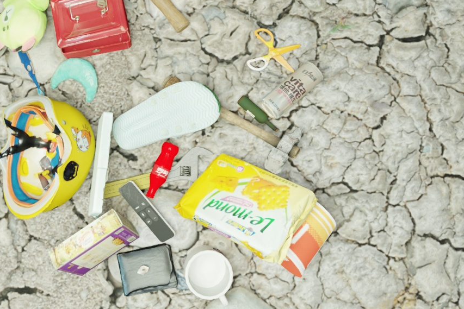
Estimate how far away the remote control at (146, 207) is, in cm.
103.2
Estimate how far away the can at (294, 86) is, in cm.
106.3
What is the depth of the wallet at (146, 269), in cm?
102.9
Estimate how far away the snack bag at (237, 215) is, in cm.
96.4
